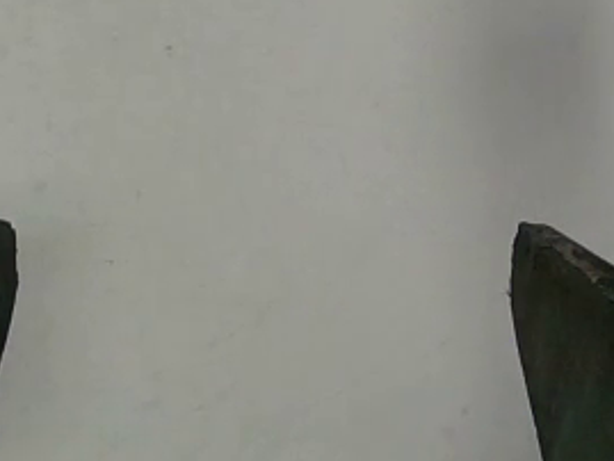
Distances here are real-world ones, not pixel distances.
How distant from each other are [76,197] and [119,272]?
0.04 m

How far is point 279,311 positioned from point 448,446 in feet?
0.59

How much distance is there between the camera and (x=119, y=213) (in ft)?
1.05

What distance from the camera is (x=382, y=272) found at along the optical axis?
1.463ft

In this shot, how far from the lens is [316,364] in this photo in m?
0.42

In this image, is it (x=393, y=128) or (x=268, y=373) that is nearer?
(x=268, y=373)

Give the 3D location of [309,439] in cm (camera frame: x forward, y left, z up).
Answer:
(42.4, -0.1, -9.5)

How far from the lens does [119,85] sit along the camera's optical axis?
0.31 m

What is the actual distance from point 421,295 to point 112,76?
0.23 m

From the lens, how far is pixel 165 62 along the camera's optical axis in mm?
324

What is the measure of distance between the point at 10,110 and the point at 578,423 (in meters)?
0.22

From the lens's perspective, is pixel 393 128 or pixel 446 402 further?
pixel 446 402

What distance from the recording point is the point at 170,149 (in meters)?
0.33

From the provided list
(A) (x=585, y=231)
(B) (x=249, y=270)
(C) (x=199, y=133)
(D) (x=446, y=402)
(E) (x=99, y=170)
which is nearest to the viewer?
(E) (x=99, y=170)

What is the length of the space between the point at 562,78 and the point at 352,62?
0.21 m

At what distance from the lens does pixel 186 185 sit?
0.34 meters

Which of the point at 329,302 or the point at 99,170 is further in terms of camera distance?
the point at 329,302

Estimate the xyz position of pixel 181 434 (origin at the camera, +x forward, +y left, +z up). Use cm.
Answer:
(36.3, 5.0, -8.0)

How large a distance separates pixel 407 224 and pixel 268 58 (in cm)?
13.4

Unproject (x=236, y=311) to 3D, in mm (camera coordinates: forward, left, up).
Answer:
(374, 29, -33)

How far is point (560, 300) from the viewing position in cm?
12.2

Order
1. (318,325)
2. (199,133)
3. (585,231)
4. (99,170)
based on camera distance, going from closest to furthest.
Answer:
1. (99,170)
2. (199,133)
3. (318,325)
4. (585,231)

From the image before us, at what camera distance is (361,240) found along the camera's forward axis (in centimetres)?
43.0
